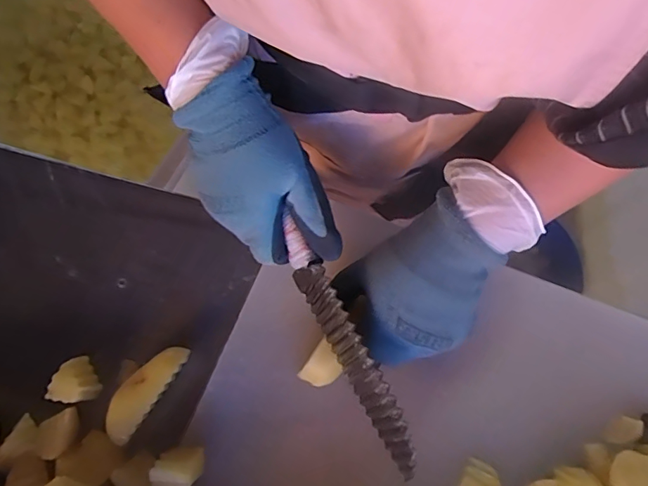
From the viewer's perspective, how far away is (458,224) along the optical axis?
27.3 centimetres

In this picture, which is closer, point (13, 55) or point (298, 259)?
point (298, 259)

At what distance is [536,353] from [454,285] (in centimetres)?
12.7

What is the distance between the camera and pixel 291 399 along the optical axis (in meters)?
0.34

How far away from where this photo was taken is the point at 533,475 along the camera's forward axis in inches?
12.69

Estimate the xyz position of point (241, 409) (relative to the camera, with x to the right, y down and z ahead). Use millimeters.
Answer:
(-61, 123, 337)

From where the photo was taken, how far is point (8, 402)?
338mm

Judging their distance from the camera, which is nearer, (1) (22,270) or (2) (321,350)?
(2) (321,350)

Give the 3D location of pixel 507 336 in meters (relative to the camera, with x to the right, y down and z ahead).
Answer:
(0.145, 0.074, 0.361)

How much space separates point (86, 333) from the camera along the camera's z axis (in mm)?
358

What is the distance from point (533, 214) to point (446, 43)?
0.14 meters

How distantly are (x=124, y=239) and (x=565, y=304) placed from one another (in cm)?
36.9

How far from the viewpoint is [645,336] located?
1.187ft

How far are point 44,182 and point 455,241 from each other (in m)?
0.35

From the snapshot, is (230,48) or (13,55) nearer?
(230,48)

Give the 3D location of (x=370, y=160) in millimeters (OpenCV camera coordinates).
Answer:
(38, -67, 372)

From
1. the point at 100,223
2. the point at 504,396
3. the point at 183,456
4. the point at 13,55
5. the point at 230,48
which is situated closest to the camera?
the point at 230,48

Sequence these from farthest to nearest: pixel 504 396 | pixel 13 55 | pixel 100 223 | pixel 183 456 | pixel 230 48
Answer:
pixel 13 55, pixel 100 223, pixel 504 396, pixel 183 456, pixel 230 48

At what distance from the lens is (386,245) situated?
302mm

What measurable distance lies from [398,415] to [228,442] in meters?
0.14

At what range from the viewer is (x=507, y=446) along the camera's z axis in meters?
0.33

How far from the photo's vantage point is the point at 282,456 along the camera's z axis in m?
0.33

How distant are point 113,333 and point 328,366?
174mm
